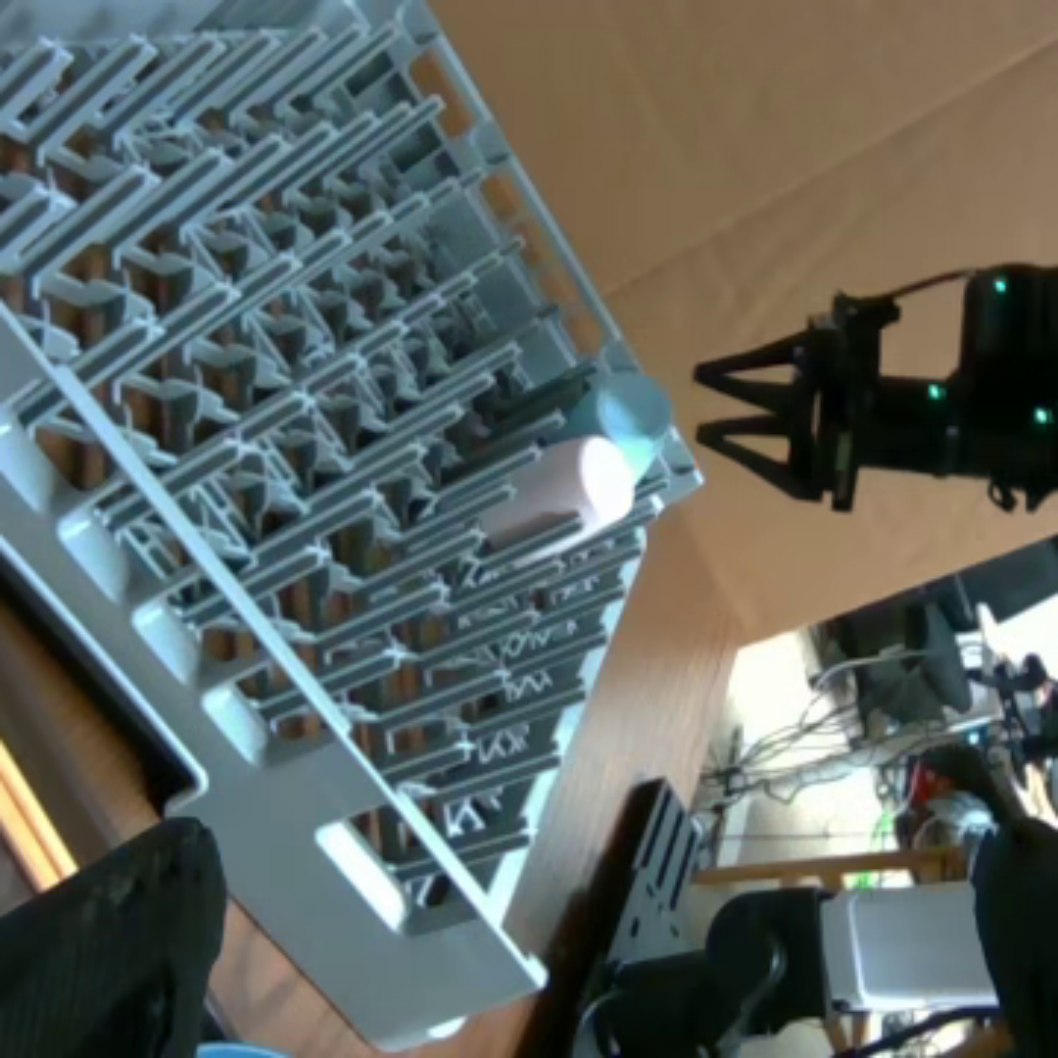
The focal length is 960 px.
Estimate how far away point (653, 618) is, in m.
0.856
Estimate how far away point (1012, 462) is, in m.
0.530
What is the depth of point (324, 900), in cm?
38.7
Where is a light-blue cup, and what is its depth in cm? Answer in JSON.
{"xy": [621, 412], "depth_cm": 68.1}
